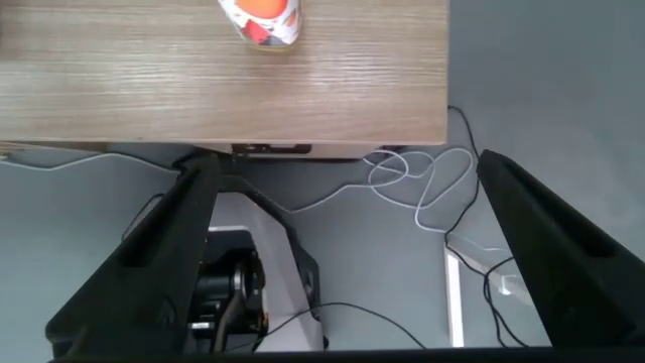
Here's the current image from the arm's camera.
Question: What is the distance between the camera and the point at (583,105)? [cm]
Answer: 107.7 centimetres.

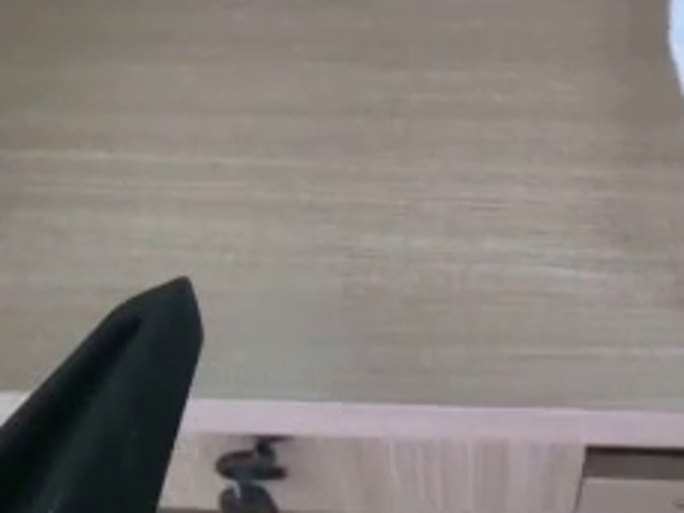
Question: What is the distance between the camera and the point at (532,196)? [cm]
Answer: 45.1 centimetres.

